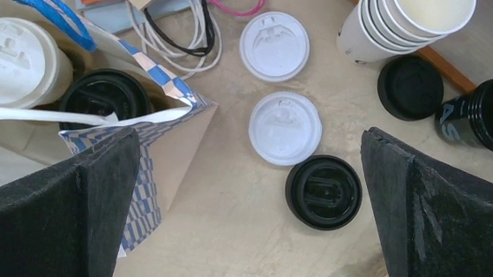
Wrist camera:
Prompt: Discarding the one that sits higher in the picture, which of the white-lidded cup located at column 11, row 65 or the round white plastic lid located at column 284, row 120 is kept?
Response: the round white plastic lid

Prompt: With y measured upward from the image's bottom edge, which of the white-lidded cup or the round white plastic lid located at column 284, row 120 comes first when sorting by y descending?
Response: the white-lidded cup

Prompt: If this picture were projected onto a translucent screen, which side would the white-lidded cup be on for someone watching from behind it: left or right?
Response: right

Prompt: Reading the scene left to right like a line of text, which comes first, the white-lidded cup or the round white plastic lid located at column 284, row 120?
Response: the white-lidded cup

